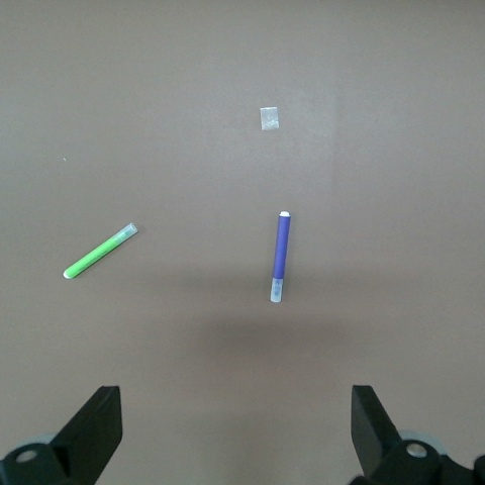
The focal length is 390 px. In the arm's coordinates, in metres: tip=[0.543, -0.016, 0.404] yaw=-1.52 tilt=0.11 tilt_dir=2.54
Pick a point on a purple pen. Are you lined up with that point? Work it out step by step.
Purple pen: pixel (279, 258)
Where the gripper would land: (272, 241)
Error right in the image ≈ 0.009 m
Error up in the image ≈ -0.023 m
Image right, in the arm's axes = (cos(yaw), sin(yaw)) = (cos(-1.52), sin(-1.52)) = (0.051, -0.999)
Image up, in the arm's axes = (-sin(yaw), cos(yaw)) = (0.999, 0.051)
Move = error right × image right + error up × image up = 0.009 × (0.051, -0.999) + (-0.023) × (0.999, 0.051) = (-0.023, -0.010) m
Goal = tip + move = (0.543, -0.016) + (-0.023, -0.010) = (0.520, -0.026) m
Length of the move = √((-0.023)² + (-0.010)²) = 0.025 m
Lined up (within 0.02 m)? 0.025 ≥ 0.02, so no
